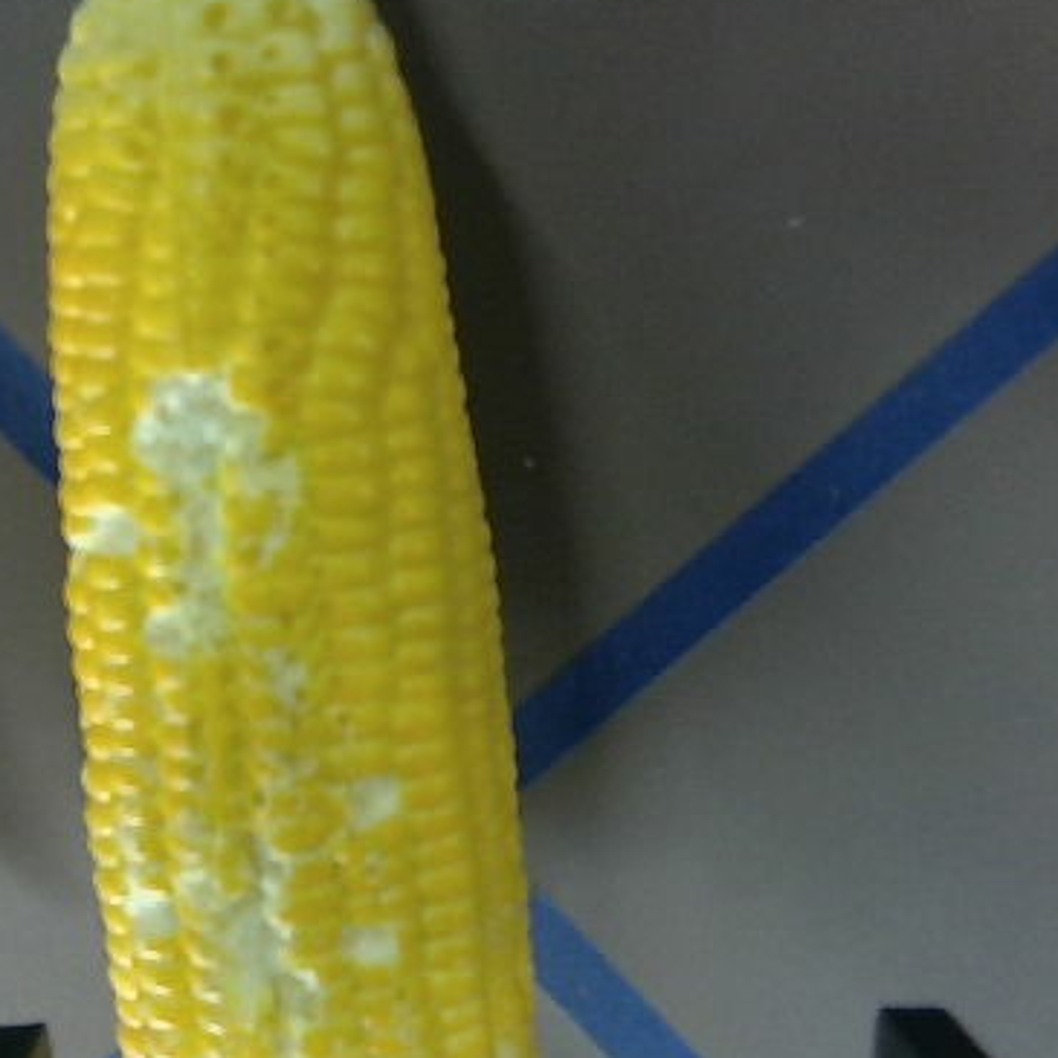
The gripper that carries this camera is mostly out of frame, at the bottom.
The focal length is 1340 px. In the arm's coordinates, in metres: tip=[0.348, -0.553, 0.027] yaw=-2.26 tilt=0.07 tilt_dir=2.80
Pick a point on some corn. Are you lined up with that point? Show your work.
Corn: pixel (279, 586)
Where the gripper would land: (454, 1046)
Gap right in the picture: about -0.019 m
Gap up in the picture: about 0.059 m
Picture right, in the arm's axes = (cos(yaw), sin(yaw)) = (cos(-2.26), sin(-2.26)) = (-0.636, -0.772)
Picture up, in the arm's axes = (-sin(yaw), cos(yaw)) = (0.772, -0.636)
Move = gap right * picture right + gap up * picture up = -0.019 * (-0.636, -0.772) + 0.059 * (0.772, -0.636) = (0.058, -0.023) m
Target = tip + move = (0.348, -0.553) + (0.058, -0.023) = (0.406, -0.576) m
Length of the move = sqrt(0.058^2 + (-0.023)^2) = 0.062 m
Lined up (within 0.02 m)? 0.062 >= 0.02, so no
